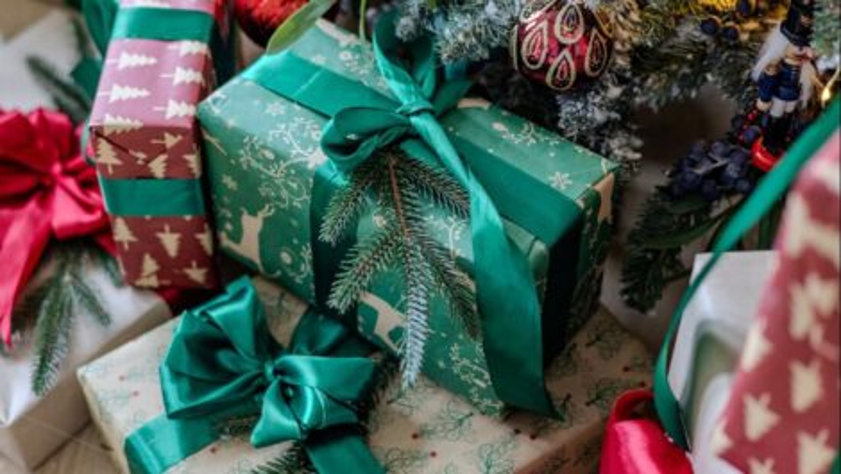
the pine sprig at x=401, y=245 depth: 1.078 m
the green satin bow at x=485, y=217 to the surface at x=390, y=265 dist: 0.079 m
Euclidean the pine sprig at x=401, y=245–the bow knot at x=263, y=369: 0.140 m
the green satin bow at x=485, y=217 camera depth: 1.050 m
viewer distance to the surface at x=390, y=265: 1.092 m
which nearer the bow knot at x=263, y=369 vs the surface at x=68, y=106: the bow knot at x=263, y=369
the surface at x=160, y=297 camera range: 1.239 m
